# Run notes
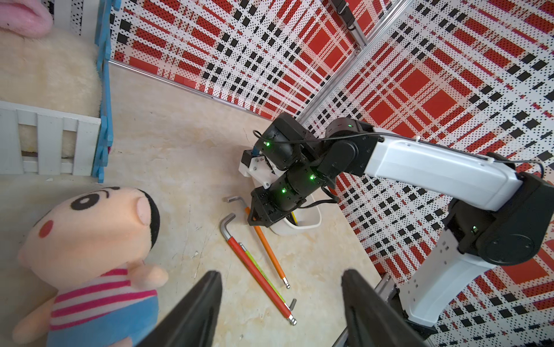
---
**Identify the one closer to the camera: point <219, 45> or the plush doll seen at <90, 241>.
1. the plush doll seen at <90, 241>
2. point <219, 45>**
1

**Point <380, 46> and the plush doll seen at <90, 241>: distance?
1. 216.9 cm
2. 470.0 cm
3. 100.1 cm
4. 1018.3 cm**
3

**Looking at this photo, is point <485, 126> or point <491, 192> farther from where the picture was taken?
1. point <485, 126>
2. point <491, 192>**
1

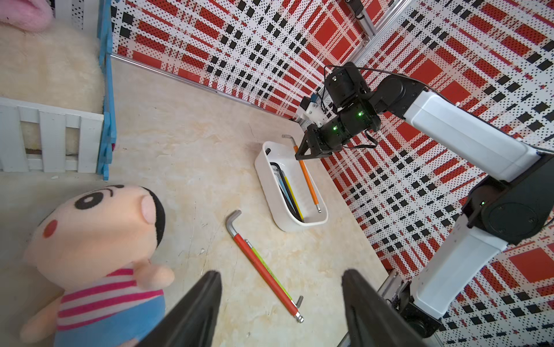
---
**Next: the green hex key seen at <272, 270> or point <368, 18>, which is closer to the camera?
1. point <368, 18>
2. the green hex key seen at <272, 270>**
2

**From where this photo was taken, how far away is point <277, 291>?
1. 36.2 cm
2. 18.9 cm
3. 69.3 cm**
1

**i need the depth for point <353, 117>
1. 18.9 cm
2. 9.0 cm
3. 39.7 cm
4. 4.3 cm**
3

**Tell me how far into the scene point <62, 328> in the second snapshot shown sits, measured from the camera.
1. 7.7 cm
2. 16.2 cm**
2

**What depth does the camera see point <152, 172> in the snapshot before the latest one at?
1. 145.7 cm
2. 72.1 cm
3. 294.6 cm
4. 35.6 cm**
4

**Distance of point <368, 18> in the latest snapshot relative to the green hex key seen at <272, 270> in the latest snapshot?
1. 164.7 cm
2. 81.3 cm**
2

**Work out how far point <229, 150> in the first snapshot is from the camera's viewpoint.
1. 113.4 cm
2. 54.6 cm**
2

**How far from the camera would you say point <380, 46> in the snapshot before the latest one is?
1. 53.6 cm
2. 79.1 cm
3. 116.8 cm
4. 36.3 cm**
2

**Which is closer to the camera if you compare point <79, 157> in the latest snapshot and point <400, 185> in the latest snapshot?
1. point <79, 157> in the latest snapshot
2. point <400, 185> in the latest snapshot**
1

